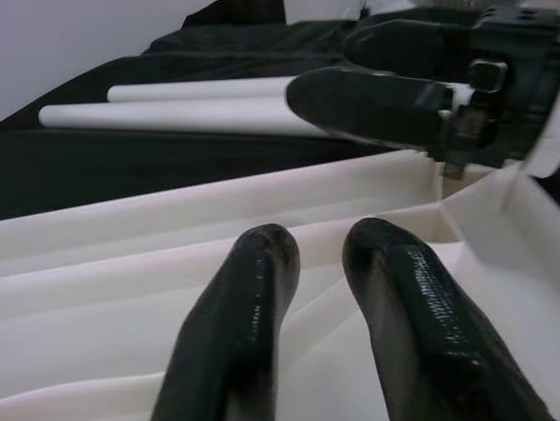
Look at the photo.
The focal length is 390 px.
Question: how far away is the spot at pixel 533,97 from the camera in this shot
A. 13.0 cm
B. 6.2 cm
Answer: A.

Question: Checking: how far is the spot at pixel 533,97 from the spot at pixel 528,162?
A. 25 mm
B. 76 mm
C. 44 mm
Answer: A.

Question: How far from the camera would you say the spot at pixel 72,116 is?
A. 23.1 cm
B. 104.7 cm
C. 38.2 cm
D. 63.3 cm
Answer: C.

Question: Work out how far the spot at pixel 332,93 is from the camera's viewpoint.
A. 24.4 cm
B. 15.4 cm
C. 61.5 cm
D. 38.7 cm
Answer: B.

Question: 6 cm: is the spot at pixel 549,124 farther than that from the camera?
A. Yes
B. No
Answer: A.

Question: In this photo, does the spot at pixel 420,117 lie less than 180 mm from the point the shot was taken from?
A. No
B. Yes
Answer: B.

